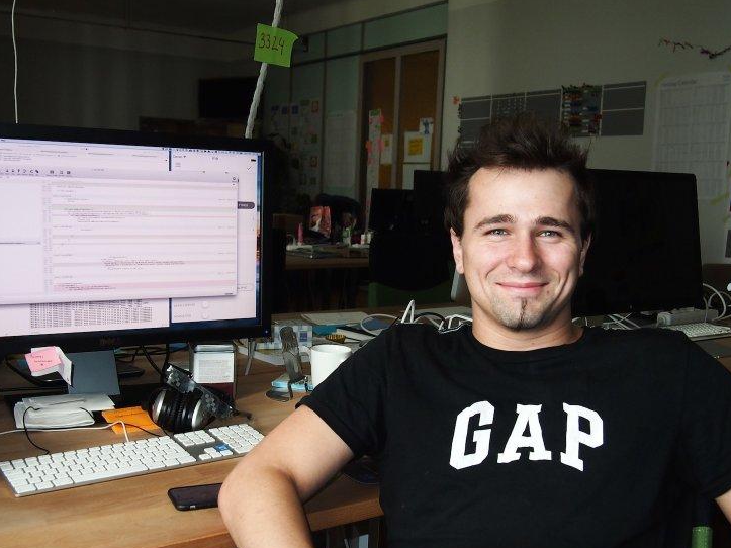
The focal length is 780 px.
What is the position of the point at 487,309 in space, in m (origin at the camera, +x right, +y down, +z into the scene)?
(0.18, 0.05, 1.18)

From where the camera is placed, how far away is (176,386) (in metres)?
1.47

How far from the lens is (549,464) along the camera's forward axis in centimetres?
103

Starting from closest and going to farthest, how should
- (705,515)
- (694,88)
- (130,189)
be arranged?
(705,515) → (130,189) → (694,88)

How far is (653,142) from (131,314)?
173 inches

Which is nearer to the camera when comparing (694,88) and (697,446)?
(697,446)

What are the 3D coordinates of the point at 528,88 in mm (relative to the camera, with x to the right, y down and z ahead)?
(1199, -1363, 5893)

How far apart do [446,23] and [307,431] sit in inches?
237

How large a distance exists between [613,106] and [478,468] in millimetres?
4727

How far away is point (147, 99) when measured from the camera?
9.35 metres

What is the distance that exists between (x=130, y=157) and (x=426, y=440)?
2.45ft

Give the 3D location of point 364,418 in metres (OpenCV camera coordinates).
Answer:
(0.00, 0.21, 1.12)

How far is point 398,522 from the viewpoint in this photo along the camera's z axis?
1.07 m

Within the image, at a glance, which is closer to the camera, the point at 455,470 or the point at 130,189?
the point at 455,470

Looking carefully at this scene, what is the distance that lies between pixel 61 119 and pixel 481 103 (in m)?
5.00

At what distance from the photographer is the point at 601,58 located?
5.38 meters

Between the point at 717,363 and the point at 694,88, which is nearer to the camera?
the point at 717,363

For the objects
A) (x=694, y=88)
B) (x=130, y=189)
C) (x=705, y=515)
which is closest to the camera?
(x=705, y=515)

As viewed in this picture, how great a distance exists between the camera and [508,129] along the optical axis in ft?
4.02

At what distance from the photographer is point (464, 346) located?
1.19 meters

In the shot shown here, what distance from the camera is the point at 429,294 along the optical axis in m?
3.55

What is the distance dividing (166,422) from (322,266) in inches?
127

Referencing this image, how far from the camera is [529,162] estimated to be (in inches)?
47.2
